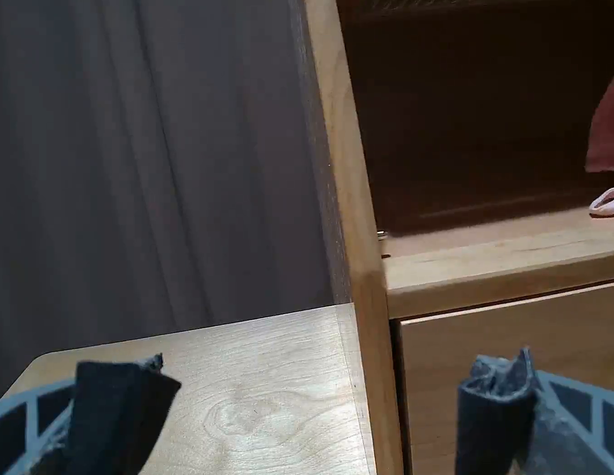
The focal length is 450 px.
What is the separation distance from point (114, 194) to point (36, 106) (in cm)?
27.6

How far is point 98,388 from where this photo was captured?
7.6 centimetres

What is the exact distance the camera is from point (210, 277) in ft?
3.72

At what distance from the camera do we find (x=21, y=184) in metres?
1.04

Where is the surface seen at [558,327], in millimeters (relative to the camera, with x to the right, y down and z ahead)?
(115, 41, 191)

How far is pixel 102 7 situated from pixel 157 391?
1112 mm

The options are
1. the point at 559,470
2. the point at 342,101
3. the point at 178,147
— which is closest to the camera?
the point at 559,470

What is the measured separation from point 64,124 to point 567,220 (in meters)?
1.08

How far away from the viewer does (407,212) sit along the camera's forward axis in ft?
0.95

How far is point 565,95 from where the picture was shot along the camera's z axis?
51.7cm

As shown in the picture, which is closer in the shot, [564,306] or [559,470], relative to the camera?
[559,470]

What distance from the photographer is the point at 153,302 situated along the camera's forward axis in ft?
3.71

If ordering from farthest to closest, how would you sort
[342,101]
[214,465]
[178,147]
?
[178,147] → [214,465] → [342,101]

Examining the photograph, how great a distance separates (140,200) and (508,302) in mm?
1012

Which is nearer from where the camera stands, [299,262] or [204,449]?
[204,449]

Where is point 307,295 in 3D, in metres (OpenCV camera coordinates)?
(-0.001, 0.153, 1.156)

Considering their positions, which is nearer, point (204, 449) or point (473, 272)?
point (473, 272)

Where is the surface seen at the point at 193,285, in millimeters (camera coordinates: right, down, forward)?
(-290, 122, 1128)

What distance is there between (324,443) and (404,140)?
1.164 feet

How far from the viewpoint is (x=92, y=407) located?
7.4 cm

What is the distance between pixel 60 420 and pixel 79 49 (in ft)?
3.65

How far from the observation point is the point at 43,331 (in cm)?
113.4

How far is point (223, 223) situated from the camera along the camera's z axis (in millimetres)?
1096
